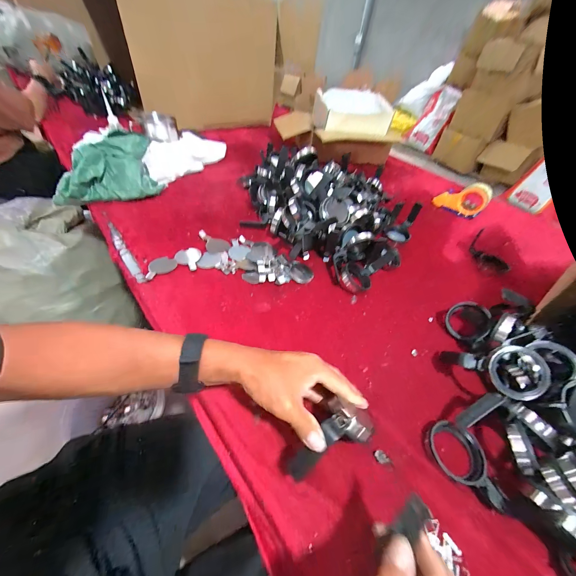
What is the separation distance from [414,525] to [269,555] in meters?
0.216

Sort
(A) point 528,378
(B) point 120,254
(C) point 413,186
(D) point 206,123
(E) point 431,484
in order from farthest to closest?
(D) point 206,123 > (C) point 413,186 > (B) point 120,254 > (A) point 528,378 > (E) point 431,484

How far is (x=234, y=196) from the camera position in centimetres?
77.6

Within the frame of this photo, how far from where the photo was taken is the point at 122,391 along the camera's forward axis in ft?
0.922

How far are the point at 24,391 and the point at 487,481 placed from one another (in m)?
0.545

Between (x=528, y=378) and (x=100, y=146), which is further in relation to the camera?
(x=100, y=146)

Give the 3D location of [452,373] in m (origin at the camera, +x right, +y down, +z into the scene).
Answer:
(0.299, 0.155, 0.448)

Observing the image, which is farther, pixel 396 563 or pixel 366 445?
pixel 366 445

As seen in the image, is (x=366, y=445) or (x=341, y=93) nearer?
(x=366, y=445)

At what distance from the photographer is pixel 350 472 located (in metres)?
0.322

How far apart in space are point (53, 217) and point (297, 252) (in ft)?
2.896

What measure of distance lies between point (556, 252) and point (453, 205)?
361mm

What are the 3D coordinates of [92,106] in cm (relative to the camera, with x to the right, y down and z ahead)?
(-117.6, -109.4, 148.2)

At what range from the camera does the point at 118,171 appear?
0.690m

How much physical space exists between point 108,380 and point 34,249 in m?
0.780

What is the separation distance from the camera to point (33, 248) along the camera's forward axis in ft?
2.455

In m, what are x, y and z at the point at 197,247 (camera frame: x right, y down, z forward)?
(-0.221, -0.098, 0.602)

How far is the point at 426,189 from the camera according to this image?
1.066m

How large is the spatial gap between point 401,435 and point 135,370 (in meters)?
0.372

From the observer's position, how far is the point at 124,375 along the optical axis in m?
0.269

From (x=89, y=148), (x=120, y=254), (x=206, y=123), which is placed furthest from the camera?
(x=206, y=123)

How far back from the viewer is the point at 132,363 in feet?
0.891

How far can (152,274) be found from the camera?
1.684ft
